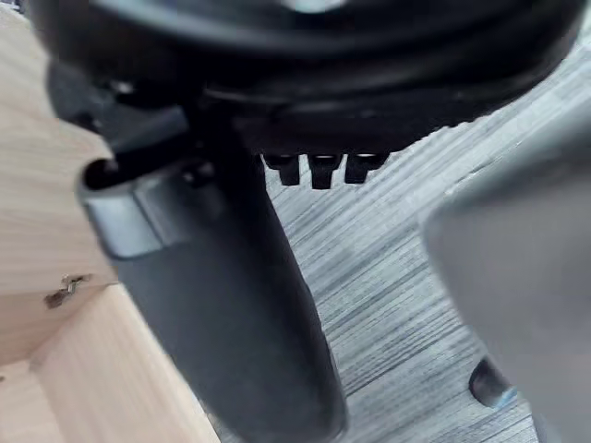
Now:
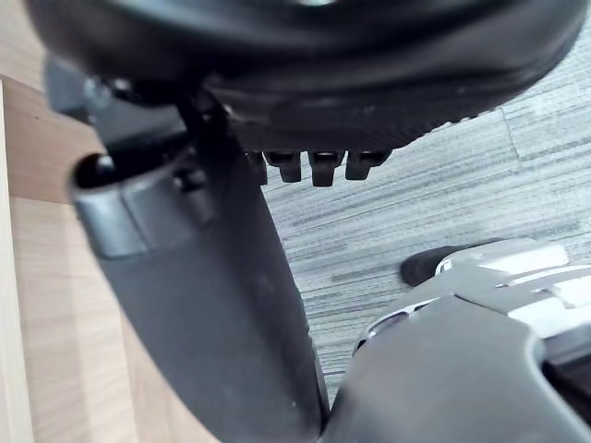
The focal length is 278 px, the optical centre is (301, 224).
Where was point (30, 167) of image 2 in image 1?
out of view
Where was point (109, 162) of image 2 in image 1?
on the gripper
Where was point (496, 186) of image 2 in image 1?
[349, 212]
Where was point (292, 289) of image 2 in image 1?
on the gripper
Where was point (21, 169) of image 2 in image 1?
out of view
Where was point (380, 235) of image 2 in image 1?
hidden
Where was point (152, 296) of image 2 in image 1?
moved
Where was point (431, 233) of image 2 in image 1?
[317, 267]
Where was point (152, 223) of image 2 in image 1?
moved
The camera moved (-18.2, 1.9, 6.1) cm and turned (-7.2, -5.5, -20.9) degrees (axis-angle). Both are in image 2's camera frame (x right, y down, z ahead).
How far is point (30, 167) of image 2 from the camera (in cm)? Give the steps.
In image 1: out of view, so can't triangulate
Estimated depth ~ 46.2 cm
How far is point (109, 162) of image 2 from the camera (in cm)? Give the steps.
In image 1: it moves with the camera, so can't triangulate
Estimated depth ~ 5.1 cm
